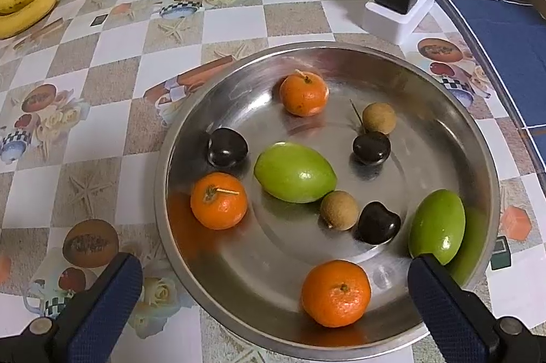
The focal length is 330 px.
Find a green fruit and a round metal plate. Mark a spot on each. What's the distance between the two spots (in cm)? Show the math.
Green fruit: at (294, 173), depth ≈ 20.9 cm
Round metal plate: at (245, 273), depth ≈ 20.9 cm
Difference across the image ≈ 7.3 cm
Depth difference = 20.9 - 20.9 = 0.0 cm
Total distance = √(difference across the image² + depth difference²) = √(7.3² + 0.0²) = 7.3 cm
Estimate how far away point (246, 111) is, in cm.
27.0
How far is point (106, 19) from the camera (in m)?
0.365
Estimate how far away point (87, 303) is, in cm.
7.5
